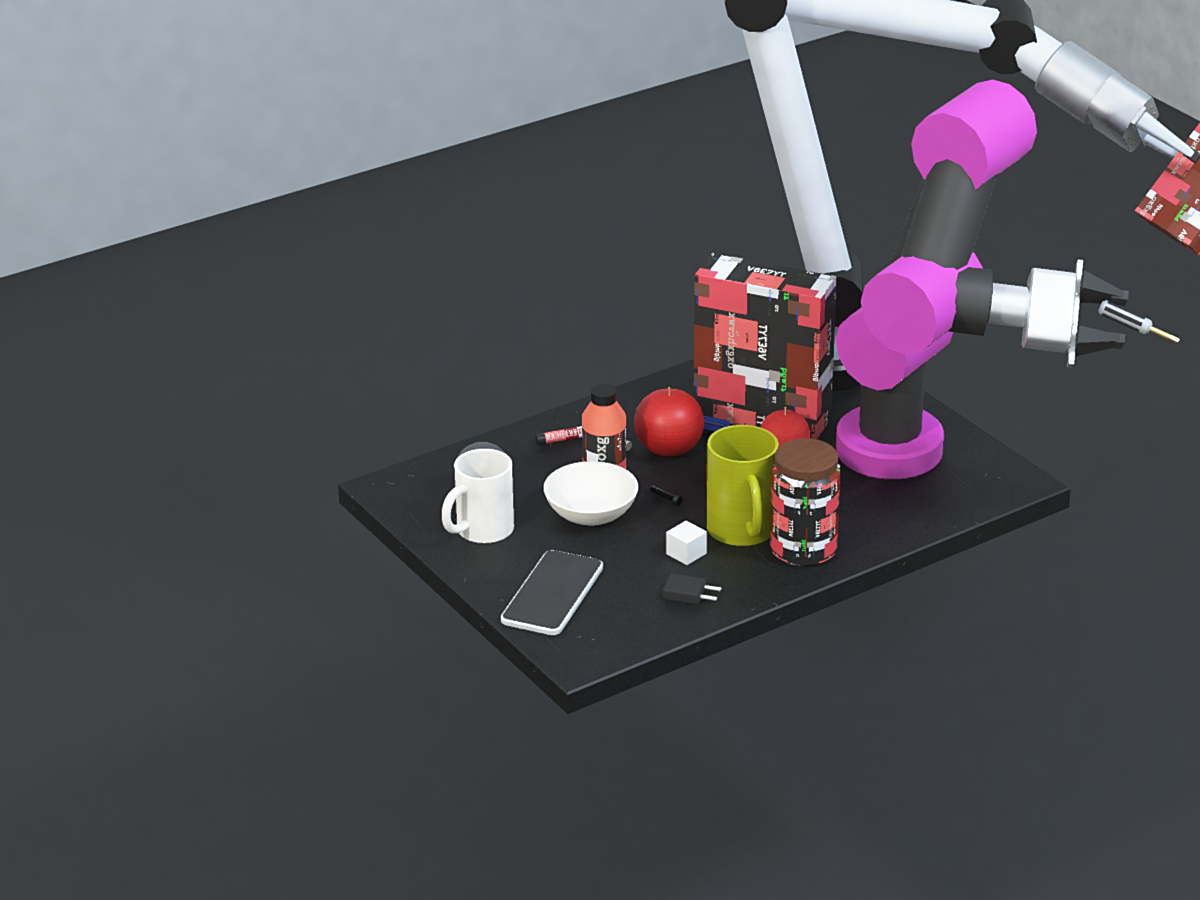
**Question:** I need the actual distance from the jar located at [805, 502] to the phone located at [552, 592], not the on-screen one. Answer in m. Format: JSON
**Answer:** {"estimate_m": 0.30}

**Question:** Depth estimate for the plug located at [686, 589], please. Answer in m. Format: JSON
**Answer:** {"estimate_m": 3.20}

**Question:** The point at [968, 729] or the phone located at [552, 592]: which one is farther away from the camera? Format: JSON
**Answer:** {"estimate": "point at [968, 729]"}

